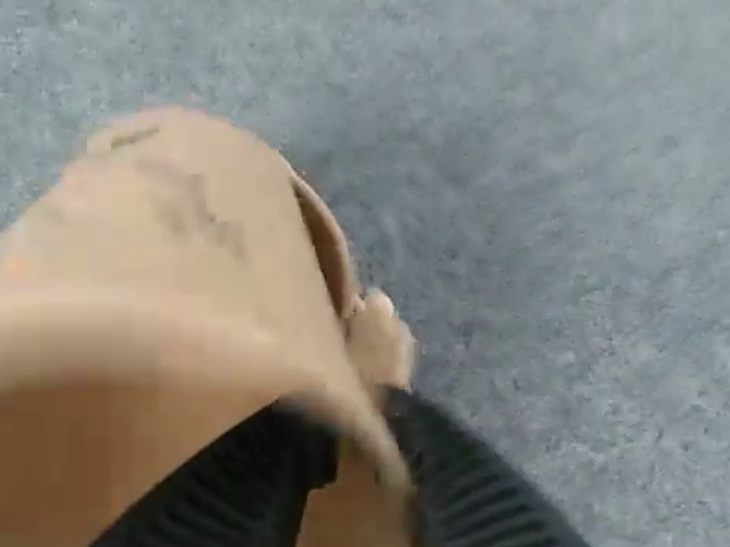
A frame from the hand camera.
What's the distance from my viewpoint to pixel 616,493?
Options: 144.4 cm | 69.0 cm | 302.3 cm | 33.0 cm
33.0 cm
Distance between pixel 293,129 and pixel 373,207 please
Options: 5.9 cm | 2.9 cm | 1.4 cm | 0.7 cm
5.9 cm
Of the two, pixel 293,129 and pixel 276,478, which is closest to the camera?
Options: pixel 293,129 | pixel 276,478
pixel 276,478
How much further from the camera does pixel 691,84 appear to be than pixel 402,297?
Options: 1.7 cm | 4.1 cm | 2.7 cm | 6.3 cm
6.3 cm
